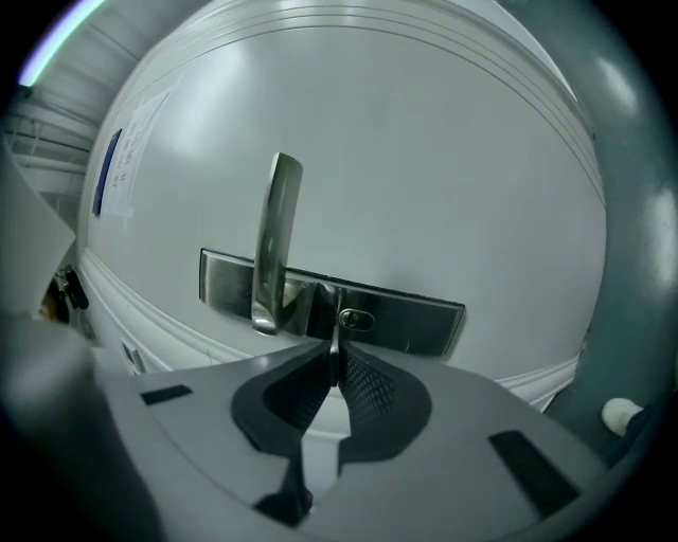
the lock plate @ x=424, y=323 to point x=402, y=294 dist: 44 millimetres
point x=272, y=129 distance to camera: 146 millimetres
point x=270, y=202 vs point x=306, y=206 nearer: point x=270, y=202
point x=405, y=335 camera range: 164 millimetres
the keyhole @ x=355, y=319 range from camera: 160 millimetres
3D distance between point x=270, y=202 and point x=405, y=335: 181 millimetres
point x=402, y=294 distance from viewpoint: 166 millimetres
